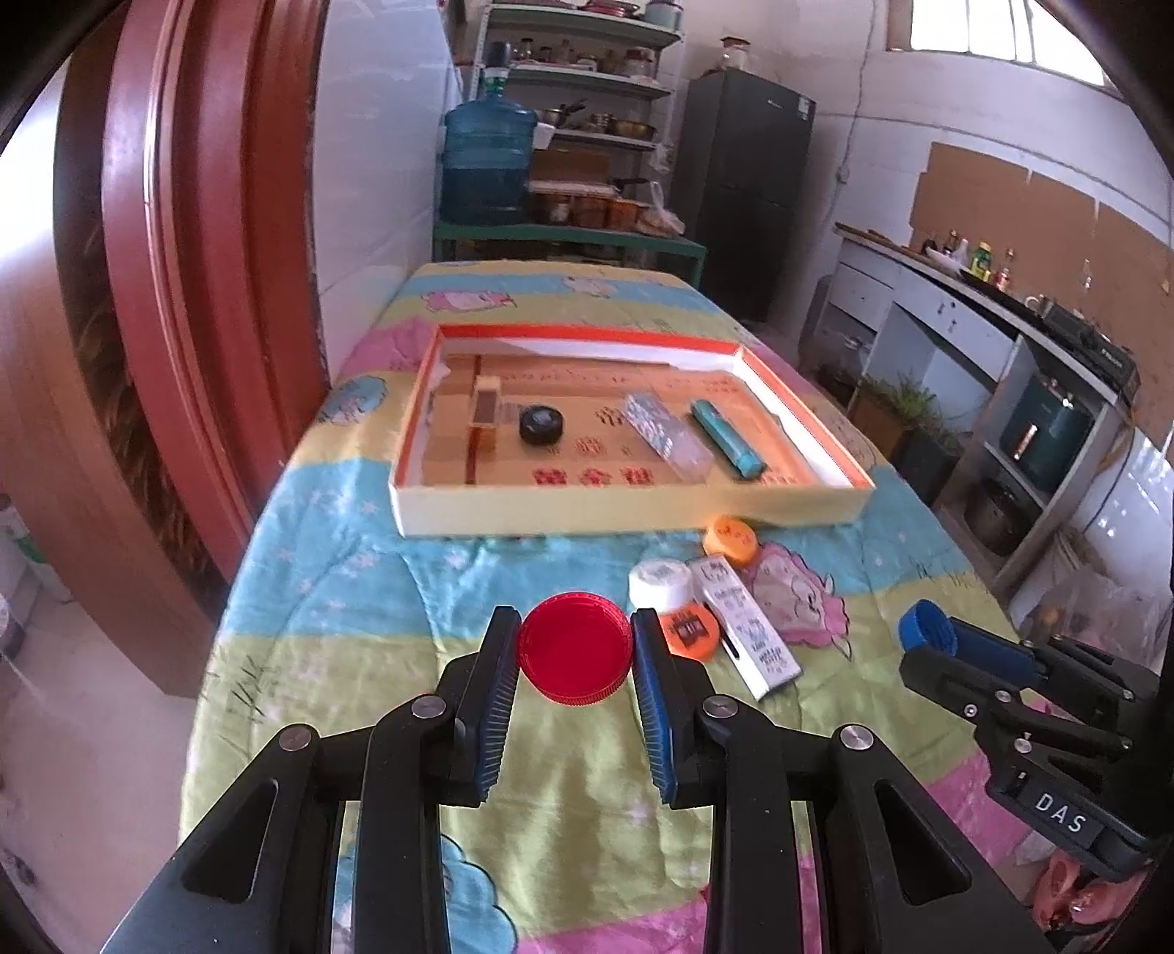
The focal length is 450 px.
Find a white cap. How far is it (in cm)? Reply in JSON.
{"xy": [658, 584], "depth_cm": 20.1}
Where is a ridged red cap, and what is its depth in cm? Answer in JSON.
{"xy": [577, 637], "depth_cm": 12.0}
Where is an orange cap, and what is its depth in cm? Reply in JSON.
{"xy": [727, 538], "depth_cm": 23.7}
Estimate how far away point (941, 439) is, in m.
1.08
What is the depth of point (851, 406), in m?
1.40
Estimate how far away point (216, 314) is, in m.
0.20
